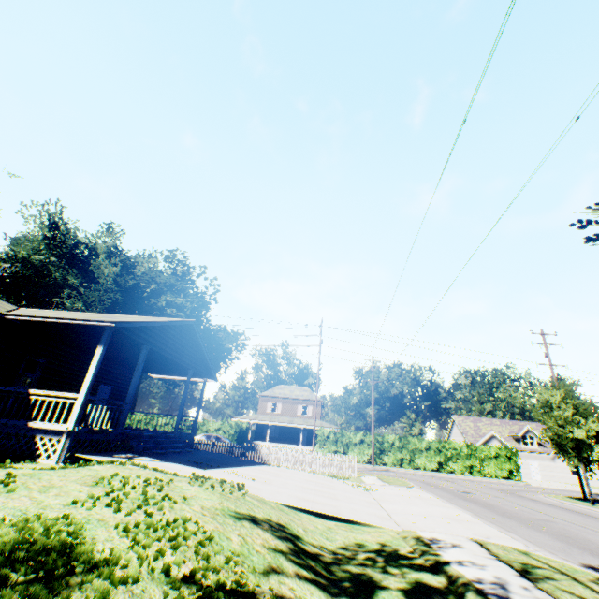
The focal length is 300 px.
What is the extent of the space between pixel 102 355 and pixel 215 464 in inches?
264

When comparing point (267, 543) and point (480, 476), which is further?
point (480, 476)

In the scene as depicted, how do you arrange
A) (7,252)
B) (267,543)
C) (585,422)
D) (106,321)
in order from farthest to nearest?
1. (7,252)
2. (585,422)
3. (106,321)
4. (267,543)

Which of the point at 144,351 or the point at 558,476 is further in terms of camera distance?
the point at 558,476

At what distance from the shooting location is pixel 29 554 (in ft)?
9.33

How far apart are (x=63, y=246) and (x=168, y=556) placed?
70924 millimetres

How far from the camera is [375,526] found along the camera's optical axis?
8.27 m

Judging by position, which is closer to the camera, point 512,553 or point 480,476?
point 512,553

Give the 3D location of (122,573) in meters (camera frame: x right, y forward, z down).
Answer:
(-1.74, 2.94, 2.69)

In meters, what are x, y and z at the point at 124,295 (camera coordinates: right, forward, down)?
(-36.30, 62.28, -0.88)

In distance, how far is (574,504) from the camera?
17375 mm

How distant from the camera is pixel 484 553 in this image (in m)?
6.54

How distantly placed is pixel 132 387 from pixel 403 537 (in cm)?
1102

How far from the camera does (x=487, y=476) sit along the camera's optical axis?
1339 inches

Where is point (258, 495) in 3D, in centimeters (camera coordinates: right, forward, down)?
(-119, 878, 575)

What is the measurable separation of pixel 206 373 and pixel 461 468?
1200 inches

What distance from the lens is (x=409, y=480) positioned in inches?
844

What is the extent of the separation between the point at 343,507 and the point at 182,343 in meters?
11.2

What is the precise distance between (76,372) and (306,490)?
13084mm

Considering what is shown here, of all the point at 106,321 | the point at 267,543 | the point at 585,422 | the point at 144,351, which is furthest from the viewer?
the point at 585,422

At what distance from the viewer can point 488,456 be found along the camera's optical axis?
33.2 meters

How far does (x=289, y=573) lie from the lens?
4.20 meters

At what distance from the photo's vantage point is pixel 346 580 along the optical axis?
15.6ft
